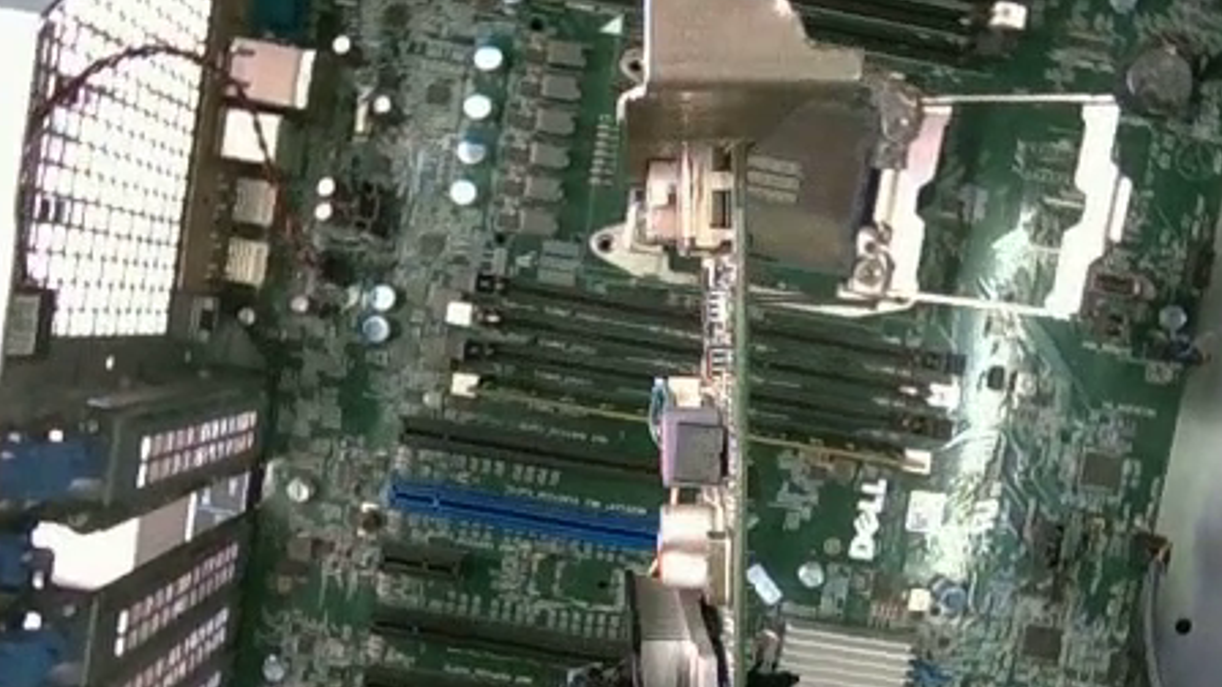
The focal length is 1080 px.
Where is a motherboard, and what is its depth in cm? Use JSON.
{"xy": [470, 317], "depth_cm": 31.4}
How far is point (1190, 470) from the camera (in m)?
0.352
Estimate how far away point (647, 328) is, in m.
0.332
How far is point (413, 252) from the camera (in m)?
0.330
